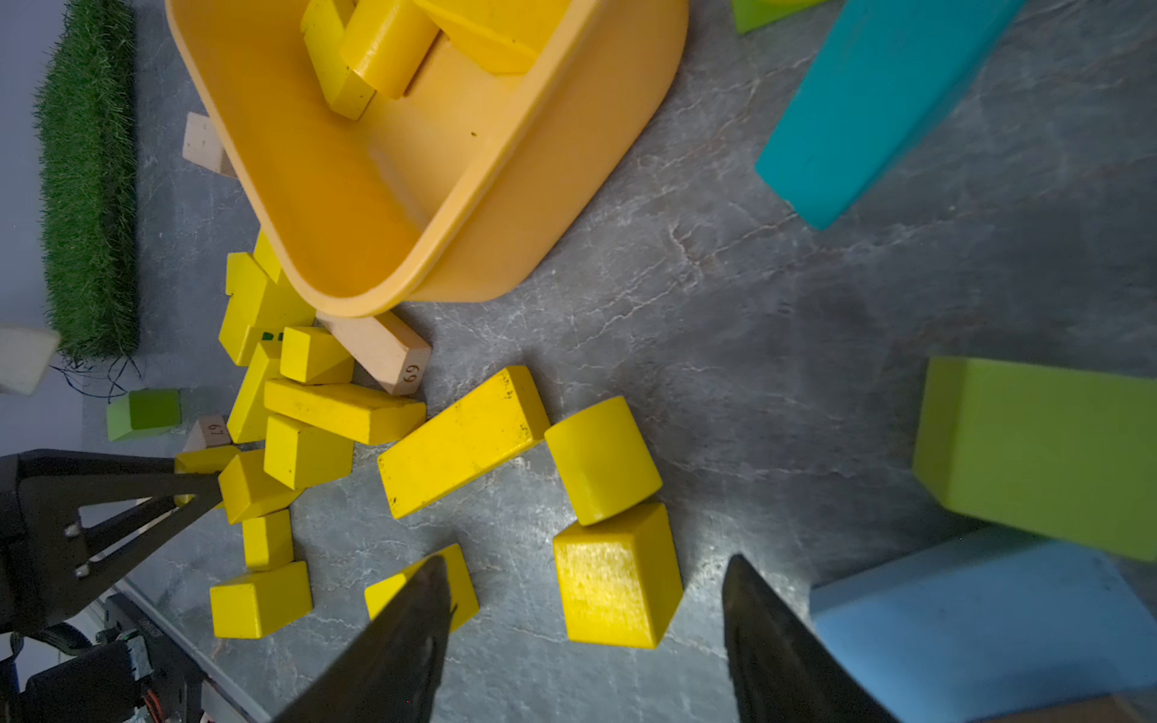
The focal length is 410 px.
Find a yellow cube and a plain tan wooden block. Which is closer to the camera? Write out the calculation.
Yellow cube: pixel (259, 600), depth ≈ 22.6 cm
Plain tan wooden block: pixel (379, 340), depth ≈ 19.4 cm
Compare the depths: 19.4 < 22.6
Closer: plain tan wooden block
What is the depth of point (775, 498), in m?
0.126
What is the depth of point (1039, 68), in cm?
9.9
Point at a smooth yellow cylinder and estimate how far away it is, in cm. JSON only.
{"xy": [391, 34], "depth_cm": 17.6}
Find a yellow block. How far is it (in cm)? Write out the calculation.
Position in the image: (496, 423)
Endpoints: (443, 411), (479, 476)
Size in pixels = √((479 - 443)² + (476 - 411)²) = 74 px
True size ≈ 3.0 cm
Distance = focal length × true size / size in pixels = 410 × 3.0 / 74 = 16.6 cm
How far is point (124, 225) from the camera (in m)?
0.389
